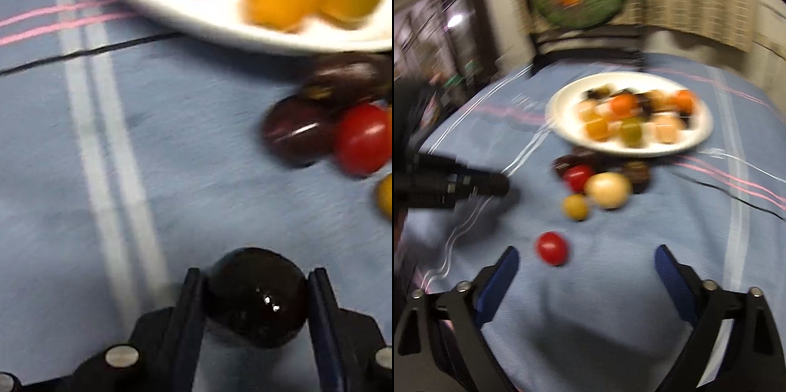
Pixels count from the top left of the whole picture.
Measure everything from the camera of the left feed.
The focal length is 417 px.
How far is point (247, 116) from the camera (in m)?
0.194
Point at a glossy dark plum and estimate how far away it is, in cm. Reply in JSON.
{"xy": [255, 309], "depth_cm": 10.7}
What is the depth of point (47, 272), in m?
0.137
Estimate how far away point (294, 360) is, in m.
0.146
